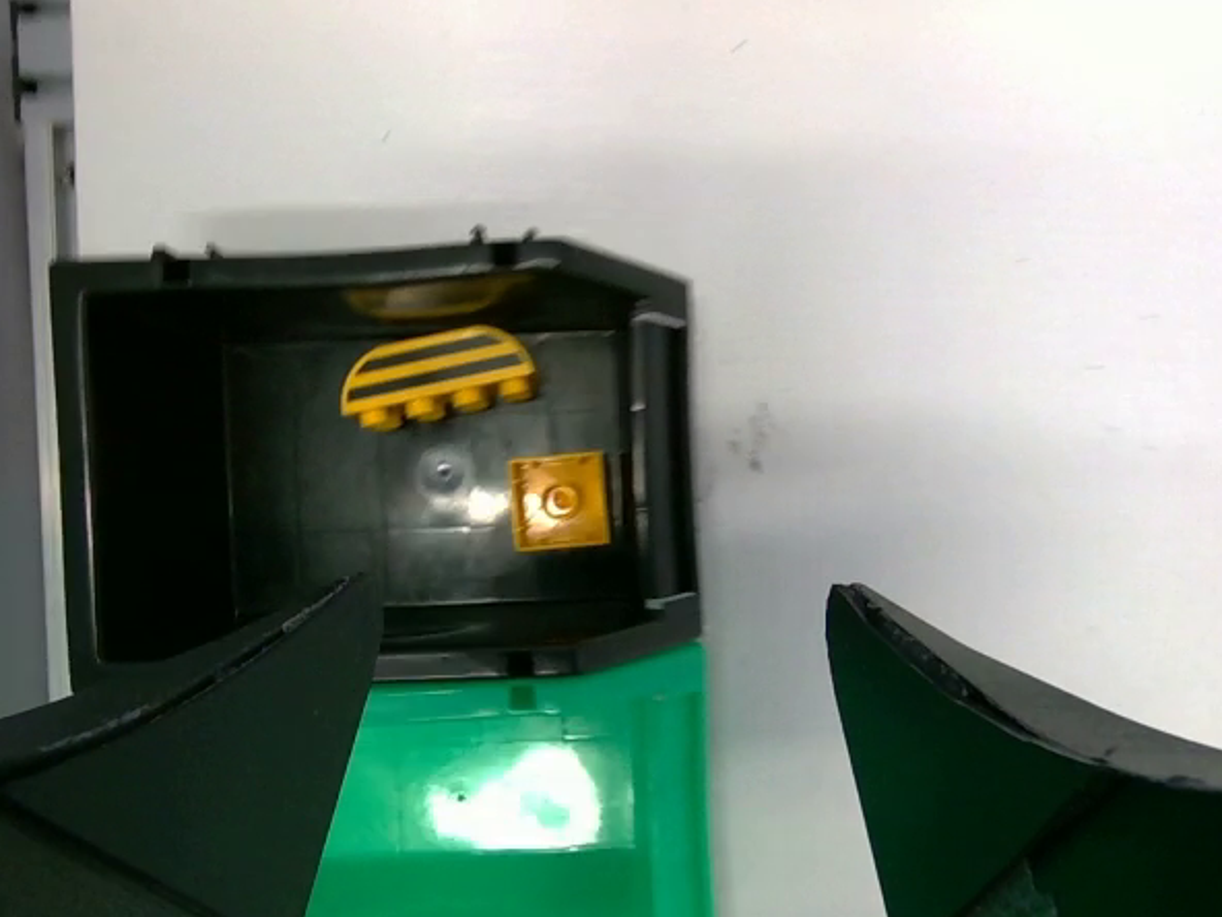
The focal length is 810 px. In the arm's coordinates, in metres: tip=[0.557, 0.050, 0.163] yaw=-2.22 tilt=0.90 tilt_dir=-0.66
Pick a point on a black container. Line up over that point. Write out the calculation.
Black container: pixel (219, 484)
Going straight down, the gripper lands at: (613, 554)
Error right in the image ≈ -0.141 m
Error up in the image ≈ 0.024 m
Image right, in the arm's axes = (cos(yaw), sin(yaw)) = (cos(-2.22), sin(-2.22)) = (-0.605, -0.797)
Image up, in the arm's axes = (-sin(yaw), cos(yaw)) = (0.797, -0.605)
Move = error right * image right + error up * image up = -0.141 * (-0.605, -0.797) + 0.024 * (0.797, -0.605) = (0.104, 0.098) m
New position = tip + move = (0.557, 0.050) + (0.104, 0.098) = (0.661, 0.148) m
Distance to move = sqrt(0.104^2 + 0.098^2) = 0.143 m
Lined up before moving (within 0.02 m)? 0.143 >= 0.02, so no
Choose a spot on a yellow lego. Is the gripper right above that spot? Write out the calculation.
Yellow lego: pixel (463, 368)
Going straight down, the gripper lands at: (613, 554)
Error right in the image ≈ -0.049 m
Error up in the image ≈ 0.061 m
Image right, in the arm's axes = (cos(yaw), sin(yaw)) = (cos(-2.22), sin(-2.22)) = (-0.605, -0.797)
Image up, in the arm's axes = (-sin(yaw), cos(yaw)) = (0.797, -0.605)
Move = error right * image right + error up * image up = -0.049 * (-0.605, -0.797) + 0.061 * (0.797, -0.605) = (0.078, 0.002) m
New position = tip + move = (0.557, 0.050) + (0.078, 0.002) = (0.635, 0.052) m
Distance to move = sqrt(0.078^2 + 0.002^2) = 0.078 m
Lined up (within 0.02 m)? 0.078 >= 0.02, so no
